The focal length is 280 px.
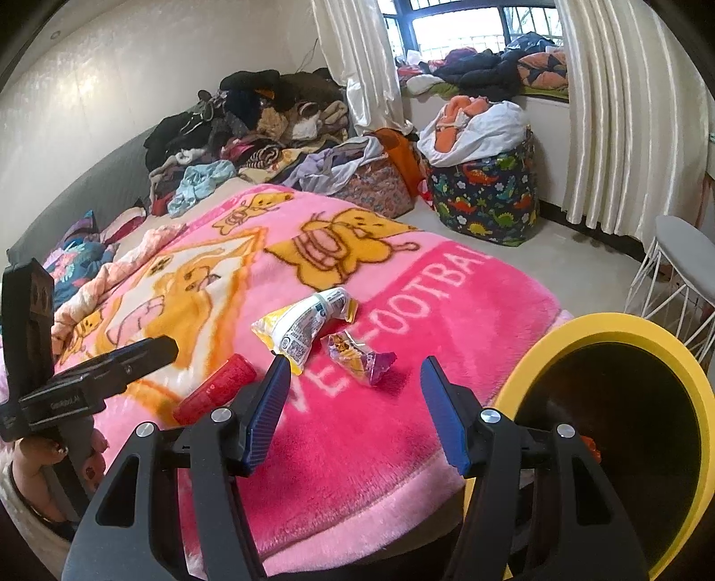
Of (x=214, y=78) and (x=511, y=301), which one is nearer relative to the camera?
(x=511, y=301)

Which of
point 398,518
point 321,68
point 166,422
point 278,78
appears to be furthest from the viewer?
point 321,68

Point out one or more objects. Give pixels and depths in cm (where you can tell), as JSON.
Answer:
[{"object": "small wrapper", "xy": [358, 358], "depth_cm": 21.9}, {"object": "yellow-rimmed bin", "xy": [626, 402]}, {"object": "dinosaur-print basket", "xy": [487, 197], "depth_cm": 97.0}, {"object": "bag", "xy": [304, 329], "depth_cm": 25.7}, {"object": "white wire stool", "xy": [679, 268]}]

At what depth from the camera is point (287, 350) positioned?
0.252 m

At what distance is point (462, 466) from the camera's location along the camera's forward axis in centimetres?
6.4

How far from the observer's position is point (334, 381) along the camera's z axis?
0.235 meters

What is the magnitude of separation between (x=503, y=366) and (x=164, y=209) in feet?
5.294

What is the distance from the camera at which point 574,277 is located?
0.868 meters

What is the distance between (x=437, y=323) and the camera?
10.21 inches

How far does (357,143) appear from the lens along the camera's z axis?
1395 millimetres

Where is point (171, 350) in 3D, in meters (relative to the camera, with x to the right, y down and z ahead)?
(-0.120, 0.037, 0.147)

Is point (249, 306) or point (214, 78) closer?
point (249, 306)

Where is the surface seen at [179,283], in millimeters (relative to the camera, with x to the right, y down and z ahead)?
(-341, -20, 450)

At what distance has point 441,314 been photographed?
0.874 feet

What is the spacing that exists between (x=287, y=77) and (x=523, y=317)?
2.027m

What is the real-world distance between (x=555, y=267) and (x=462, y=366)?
105.7 centimetres

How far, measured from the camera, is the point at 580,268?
0.889 m

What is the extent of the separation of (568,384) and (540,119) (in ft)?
4.386
